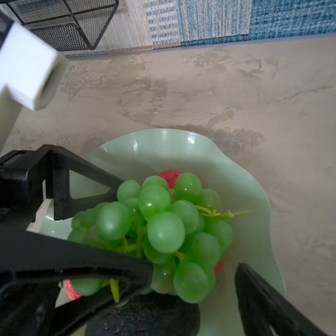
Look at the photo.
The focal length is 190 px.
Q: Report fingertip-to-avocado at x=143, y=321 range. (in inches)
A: 2.0 inches
